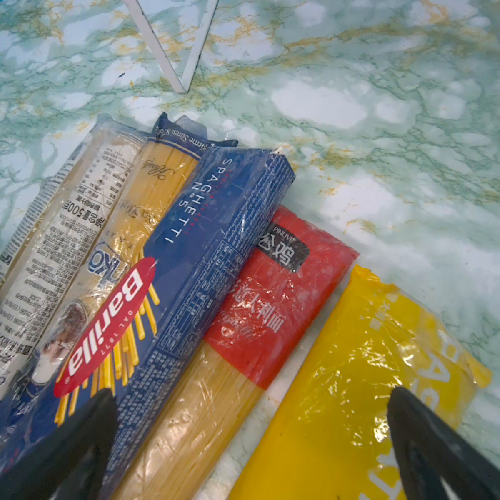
What's the horizontal offset of the red-ended bag at (283, 277) from the tool tip in this view? right 0.022 m
How much approach distance remains between the fingertips and the red-ended bag at (283, 277)? about 0.088 m
